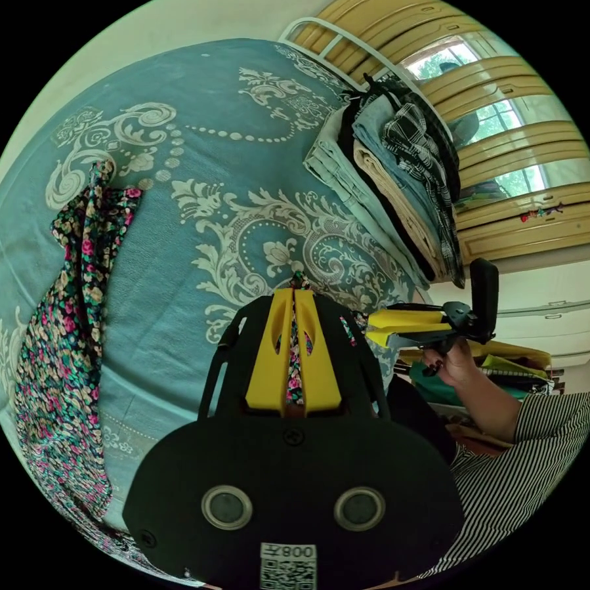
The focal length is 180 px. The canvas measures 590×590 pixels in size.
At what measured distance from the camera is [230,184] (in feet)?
0.827

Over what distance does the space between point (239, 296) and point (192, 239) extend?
0.339ft

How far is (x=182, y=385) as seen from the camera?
0.661ft

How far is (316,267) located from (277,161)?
8.58 inches

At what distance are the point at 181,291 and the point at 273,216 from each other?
0.592 ft

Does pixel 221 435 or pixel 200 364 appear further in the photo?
pixel 200 364

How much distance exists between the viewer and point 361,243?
38.5 cm

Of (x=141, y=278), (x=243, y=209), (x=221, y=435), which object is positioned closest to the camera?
(x=221, y=435)

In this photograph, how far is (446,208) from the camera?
257 millimetres

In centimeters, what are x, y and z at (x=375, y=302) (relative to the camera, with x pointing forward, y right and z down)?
(38.5, 17.8, 1.7)

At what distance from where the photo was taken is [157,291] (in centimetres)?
19.7

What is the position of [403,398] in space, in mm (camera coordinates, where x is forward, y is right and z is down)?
(387, 286, 268)

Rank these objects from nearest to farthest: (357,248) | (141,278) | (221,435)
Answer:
(221,435)
(141,278)
(357,248)

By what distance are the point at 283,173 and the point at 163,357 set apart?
35.7cm

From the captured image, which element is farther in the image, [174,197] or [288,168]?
[288,168]

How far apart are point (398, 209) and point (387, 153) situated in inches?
5.30

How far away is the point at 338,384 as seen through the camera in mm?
67

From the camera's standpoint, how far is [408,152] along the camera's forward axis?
21.6 centimetres

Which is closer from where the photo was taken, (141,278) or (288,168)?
(141,278)

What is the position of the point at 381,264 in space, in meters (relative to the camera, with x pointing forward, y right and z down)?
(0.405, 0.204, -0.072)

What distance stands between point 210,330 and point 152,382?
0.363ft

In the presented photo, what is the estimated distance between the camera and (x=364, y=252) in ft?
1.237

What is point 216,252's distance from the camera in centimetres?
23.6
